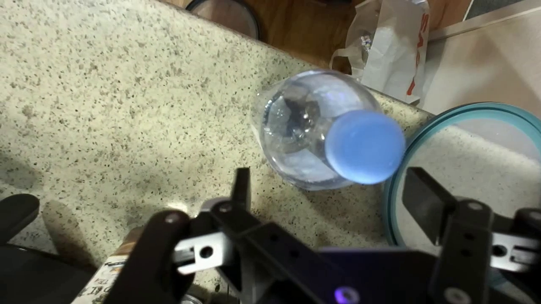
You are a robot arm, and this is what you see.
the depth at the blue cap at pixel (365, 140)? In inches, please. That's 5.1 in.
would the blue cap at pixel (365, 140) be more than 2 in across no
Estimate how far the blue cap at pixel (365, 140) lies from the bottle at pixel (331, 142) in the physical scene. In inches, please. I get 0.6 in.
